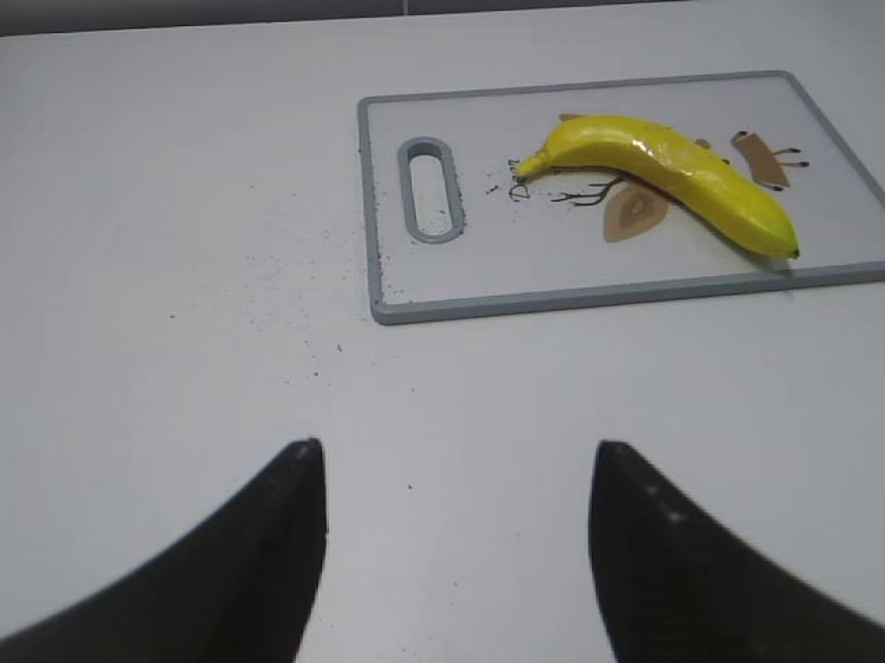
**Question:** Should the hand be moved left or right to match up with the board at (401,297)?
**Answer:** left

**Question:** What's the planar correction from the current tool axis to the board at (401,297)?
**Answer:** left by 3.2cm, down by 6.6cm

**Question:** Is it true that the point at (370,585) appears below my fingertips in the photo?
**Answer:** yes

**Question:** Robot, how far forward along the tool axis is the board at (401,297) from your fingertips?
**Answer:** 29.6cm

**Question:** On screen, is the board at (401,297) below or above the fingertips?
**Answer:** above

